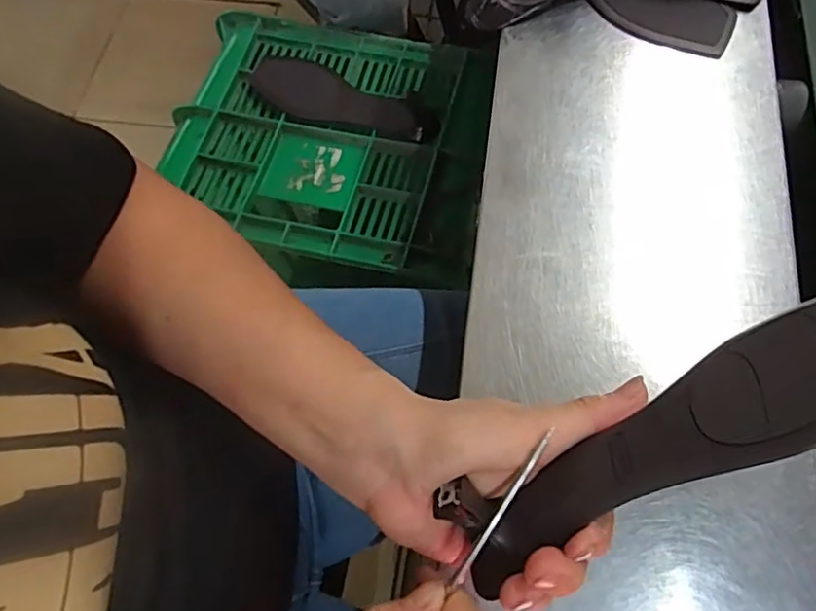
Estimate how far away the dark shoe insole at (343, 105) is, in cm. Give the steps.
Opposite edges: (249, 79), (437, 123)
Real size: about 22.4 cm
Apparent size = sqrt((437 - 249)^2 + (123 - 79)^2) = 193 px
Focal length: about 590 px
Distance = focal length * real size / apparent size = 590 * 22.4 / 193 = 68.5 cm
